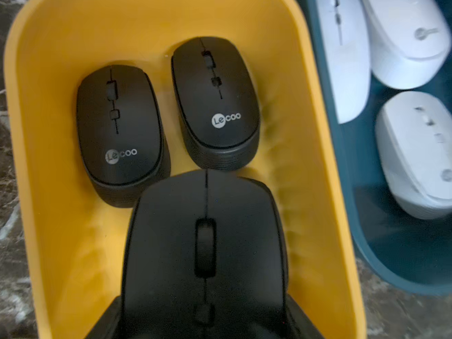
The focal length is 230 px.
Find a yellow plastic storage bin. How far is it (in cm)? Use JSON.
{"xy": [95, 20], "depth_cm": 13.9}
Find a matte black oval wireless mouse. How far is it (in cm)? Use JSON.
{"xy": [204, 281], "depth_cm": 7.1}
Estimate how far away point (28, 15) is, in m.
0.112
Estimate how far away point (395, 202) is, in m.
0.194
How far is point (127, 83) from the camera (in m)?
0.163
